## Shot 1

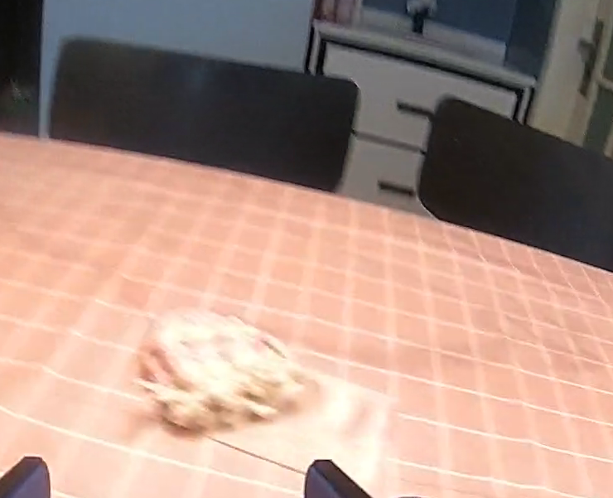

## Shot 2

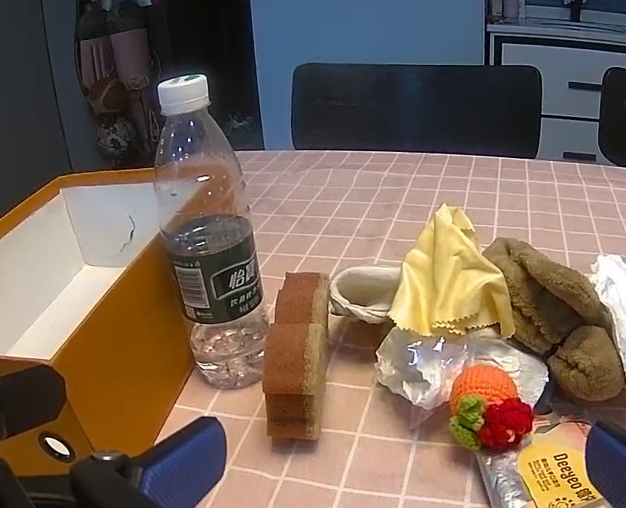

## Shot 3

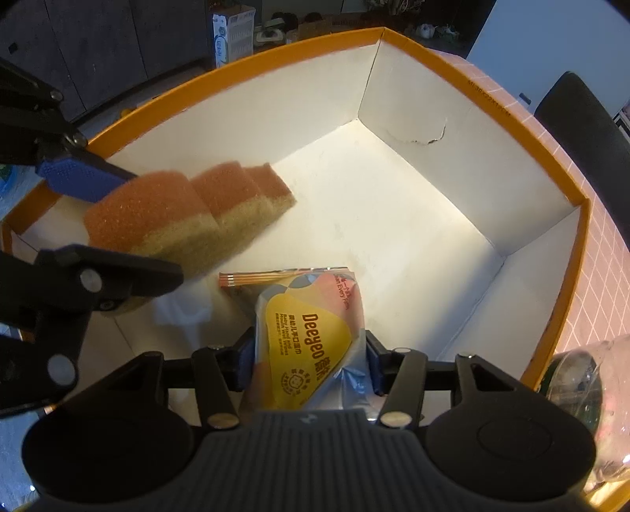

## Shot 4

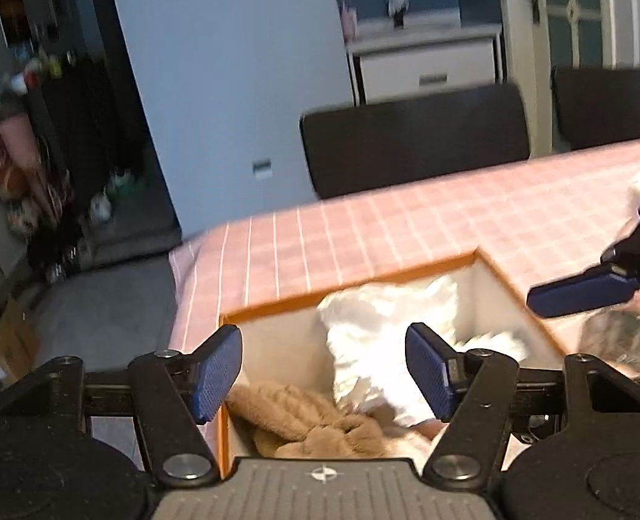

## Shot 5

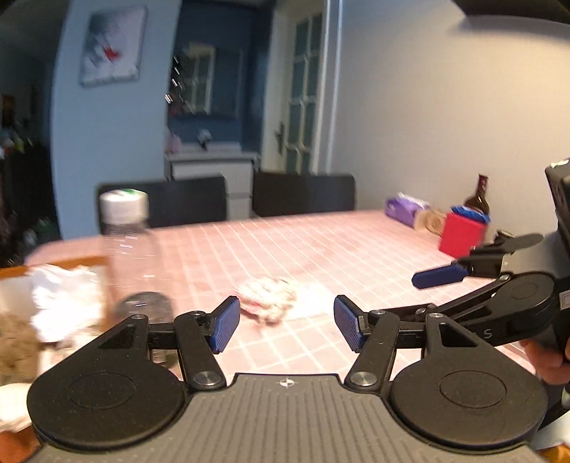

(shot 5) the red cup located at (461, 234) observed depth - 0.66 m
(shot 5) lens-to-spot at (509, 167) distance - 0.60 m
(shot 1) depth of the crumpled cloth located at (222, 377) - 0.38 m
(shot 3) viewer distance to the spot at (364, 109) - 0.26 m
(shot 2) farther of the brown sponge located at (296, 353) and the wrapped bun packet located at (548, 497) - the brown sponge
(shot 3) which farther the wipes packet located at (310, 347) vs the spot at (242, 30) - the spot at (242, 30)
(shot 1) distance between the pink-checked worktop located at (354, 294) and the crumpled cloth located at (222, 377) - 0.21 m
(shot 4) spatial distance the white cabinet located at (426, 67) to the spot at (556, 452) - 2.15 m
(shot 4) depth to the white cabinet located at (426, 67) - 1.95 m
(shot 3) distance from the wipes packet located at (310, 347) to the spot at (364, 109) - 0.24 m
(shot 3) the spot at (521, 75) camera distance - 1.13 m
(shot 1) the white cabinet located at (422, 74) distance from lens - 2.02 m
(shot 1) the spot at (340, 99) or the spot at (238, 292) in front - the spot at (238, 292)
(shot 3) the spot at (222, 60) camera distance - 1.29 m
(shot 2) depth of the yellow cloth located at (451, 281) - 0.33 m
